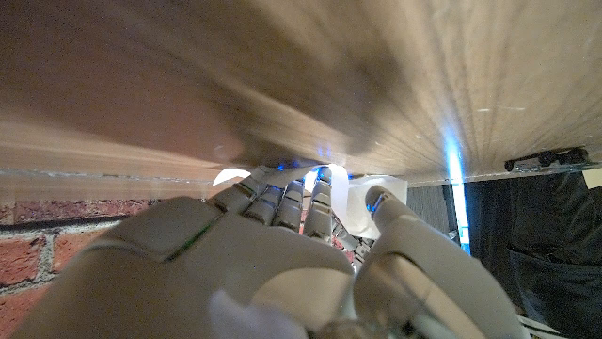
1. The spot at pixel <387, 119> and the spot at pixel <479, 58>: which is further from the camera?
The spot at pixel <387, 119> is deeper.
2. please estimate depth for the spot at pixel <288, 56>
5.8 centimeters or so.
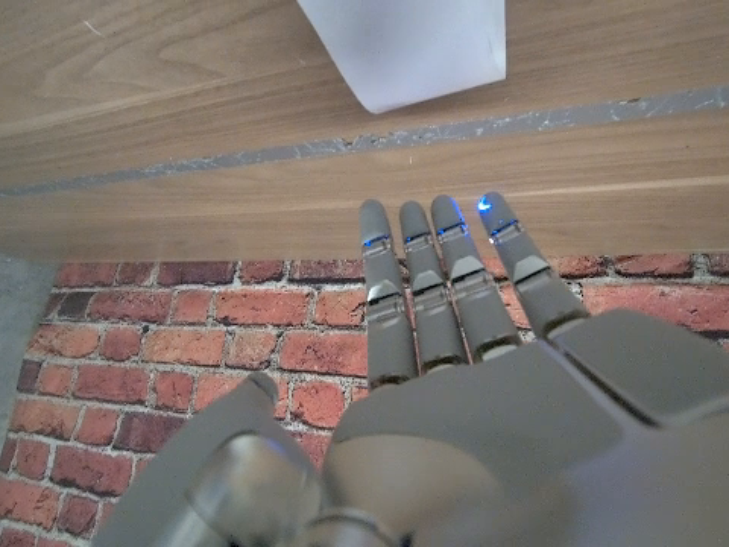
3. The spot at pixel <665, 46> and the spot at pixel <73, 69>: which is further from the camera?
The spot at pixel <73, 69> is deeper.
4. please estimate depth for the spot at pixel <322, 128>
26.7 centimeters or so.
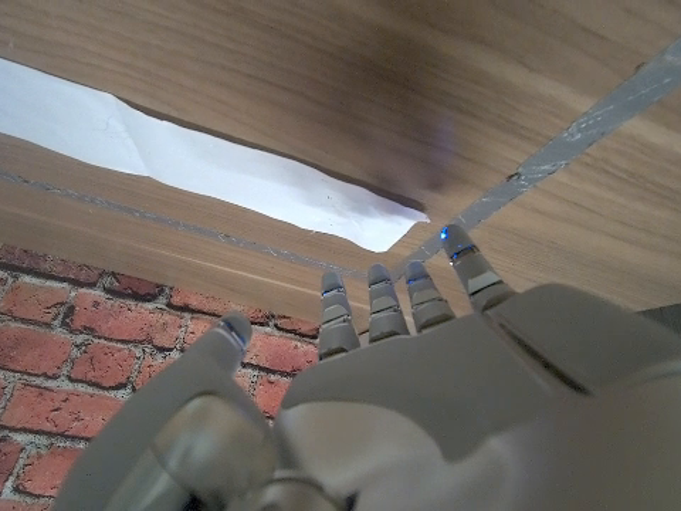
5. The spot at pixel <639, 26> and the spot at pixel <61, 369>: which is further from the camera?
The spot at pixel <61, 369> is deeper.
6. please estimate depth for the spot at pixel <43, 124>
21.4 centimeters or so.
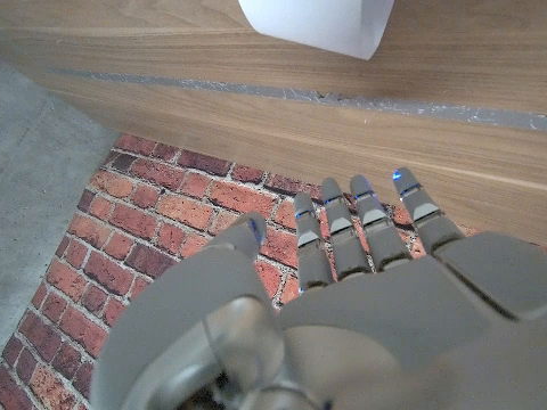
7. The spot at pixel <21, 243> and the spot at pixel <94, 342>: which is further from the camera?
The spot at pixel <21, 243> is deeper.
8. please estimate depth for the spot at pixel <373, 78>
22.2 centimeters or so.
